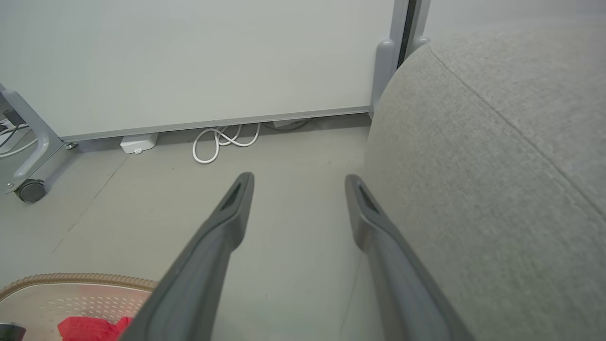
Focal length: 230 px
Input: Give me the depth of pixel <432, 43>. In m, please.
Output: 0.237 meters
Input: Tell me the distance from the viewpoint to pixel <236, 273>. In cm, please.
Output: 42.6 centimeters
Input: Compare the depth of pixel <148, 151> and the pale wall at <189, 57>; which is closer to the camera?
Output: The pale wall at <189, 57>
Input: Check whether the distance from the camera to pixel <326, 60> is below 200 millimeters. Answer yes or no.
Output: No
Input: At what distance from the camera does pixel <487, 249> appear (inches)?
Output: 4.5 inches
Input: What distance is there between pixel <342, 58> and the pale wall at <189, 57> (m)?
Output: 0.352 meters
